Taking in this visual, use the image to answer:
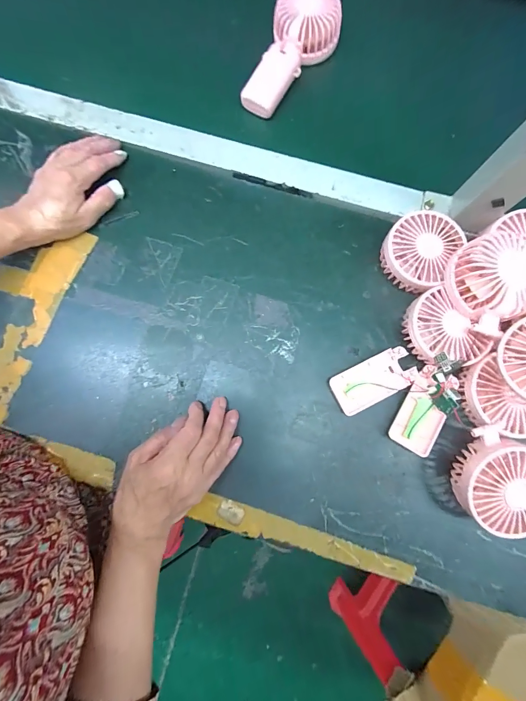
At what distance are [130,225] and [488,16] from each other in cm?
63.0

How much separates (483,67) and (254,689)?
1.602 m

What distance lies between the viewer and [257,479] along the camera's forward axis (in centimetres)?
34.1

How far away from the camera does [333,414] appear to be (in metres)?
0.351

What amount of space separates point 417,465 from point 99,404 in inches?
14.01

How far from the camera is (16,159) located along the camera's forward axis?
1.327 ft

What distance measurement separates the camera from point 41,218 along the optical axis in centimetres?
34.9

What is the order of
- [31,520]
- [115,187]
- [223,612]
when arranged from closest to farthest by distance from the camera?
1. [31,520]
2. [115,187]
3. [223,612]

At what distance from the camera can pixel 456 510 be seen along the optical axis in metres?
0.338

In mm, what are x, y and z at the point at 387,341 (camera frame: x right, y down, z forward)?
(145, -11, 365)

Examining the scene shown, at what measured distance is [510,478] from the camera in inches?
11.51

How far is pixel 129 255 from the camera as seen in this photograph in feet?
1.254

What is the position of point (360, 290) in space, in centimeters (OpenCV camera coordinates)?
(11.8, -7.3, 37.6)

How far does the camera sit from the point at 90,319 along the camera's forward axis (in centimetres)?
36.9

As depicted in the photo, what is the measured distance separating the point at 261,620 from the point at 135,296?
1.106 metres

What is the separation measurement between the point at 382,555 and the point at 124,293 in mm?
402

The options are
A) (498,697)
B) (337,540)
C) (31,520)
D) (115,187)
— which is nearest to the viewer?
(31,520)

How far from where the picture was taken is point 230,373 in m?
0.360

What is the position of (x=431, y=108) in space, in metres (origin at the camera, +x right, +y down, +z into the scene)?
(0.290, -0.417, 0.527)

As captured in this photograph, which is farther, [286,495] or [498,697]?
[498,697]

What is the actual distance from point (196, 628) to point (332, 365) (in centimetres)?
109.4

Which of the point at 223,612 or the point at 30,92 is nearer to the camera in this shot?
the point at 30,92

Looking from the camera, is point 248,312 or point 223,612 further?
point 223,612
